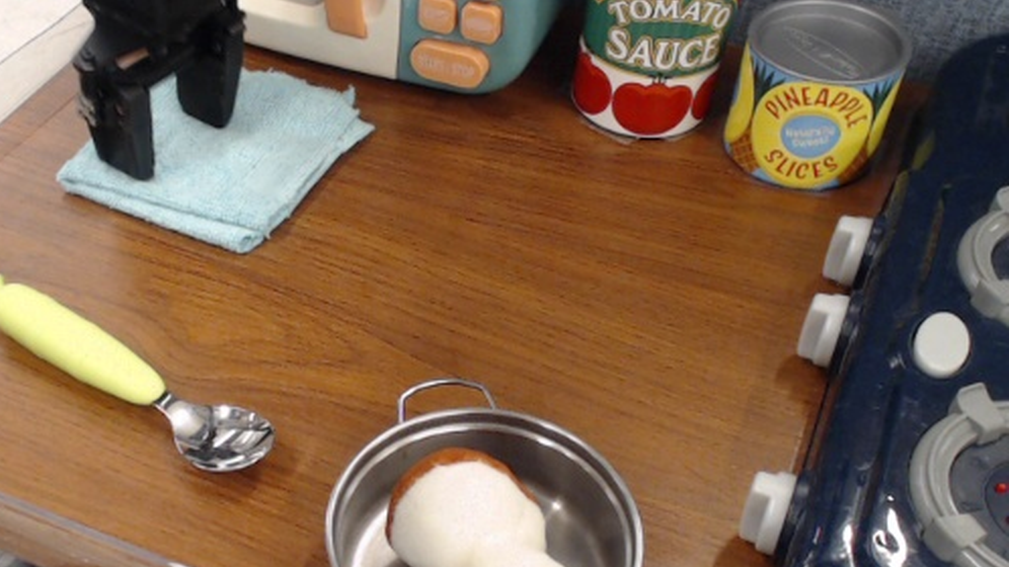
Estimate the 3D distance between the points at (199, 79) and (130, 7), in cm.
6.7
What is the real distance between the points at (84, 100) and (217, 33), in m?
0.08
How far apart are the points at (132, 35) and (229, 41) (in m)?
0.05
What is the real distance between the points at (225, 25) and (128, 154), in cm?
7.6
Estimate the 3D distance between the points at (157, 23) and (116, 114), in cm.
4.1
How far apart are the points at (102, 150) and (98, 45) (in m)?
0.06
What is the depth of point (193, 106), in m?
0.59
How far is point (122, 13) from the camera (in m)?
0.52
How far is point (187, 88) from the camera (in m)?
0.58
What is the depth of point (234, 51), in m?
0.56
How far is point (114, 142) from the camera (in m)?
0.54
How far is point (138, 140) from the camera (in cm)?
52.6
